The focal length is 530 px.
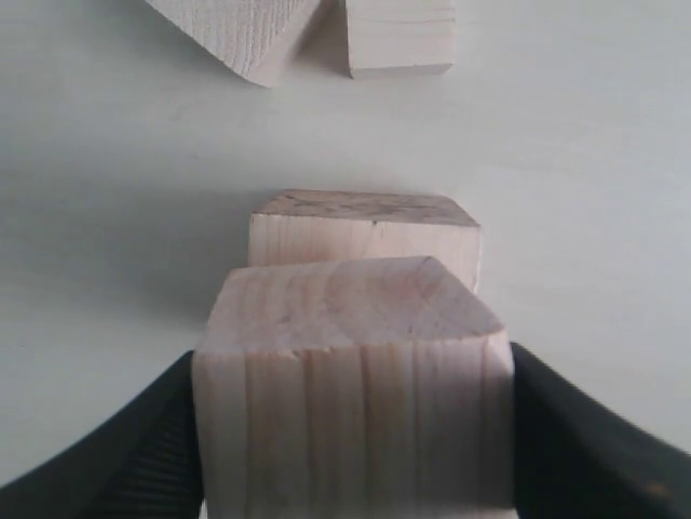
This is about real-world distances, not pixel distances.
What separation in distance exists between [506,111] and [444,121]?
2.9cm

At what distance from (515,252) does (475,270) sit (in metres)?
0.087

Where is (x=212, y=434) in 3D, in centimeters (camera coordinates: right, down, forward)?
(-2.3, 3.4, 9.4)

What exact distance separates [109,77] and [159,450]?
21.9cm

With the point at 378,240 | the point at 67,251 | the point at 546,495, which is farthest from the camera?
the point at 67,251

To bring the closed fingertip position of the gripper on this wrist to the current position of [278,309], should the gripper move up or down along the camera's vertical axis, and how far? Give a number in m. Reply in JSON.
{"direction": "up", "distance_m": 0.019}

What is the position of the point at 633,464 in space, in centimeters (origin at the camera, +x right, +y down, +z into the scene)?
(3.7, 2.9, 6.9)

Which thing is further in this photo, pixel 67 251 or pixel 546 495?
pixel 67 251

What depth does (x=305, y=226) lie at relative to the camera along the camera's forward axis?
0.596 ft

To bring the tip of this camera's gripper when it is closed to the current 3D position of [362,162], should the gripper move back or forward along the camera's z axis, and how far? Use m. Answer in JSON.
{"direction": "forward", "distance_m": 0.135}

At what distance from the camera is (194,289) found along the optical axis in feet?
0.896

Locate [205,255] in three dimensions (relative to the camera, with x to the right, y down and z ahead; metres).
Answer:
(-0.070, 0.009, 0.269)

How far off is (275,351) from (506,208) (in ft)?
0.617

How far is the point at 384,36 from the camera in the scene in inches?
8.08

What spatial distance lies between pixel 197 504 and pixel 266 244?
0.314 ft

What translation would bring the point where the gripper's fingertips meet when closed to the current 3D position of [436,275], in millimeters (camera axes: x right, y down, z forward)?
(22, -25, 13)

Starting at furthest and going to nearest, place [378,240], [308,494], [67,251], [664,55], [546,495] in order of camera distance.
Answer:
[67,251] > [664,55] > [378,240] > [546,495] > [308,494]

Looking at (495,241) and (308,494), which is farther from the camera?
(495,241)

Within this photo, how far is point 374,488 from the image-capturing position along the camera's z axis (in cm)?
7.1

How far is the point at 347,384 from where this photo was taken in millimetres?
95

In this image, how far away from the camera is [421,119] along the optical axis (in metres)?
0.249

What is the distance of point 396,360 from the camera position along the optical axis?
0.310 ft

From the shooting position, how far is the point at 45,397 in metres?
0.291

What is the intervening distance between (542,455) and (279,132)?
7.79 inches

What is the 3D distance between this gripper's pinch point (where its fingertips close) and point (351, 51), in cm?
13.7

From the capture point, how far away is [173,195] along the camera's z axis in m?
0.264

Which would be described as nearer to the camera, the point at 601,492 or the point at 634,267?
the point at 601,492
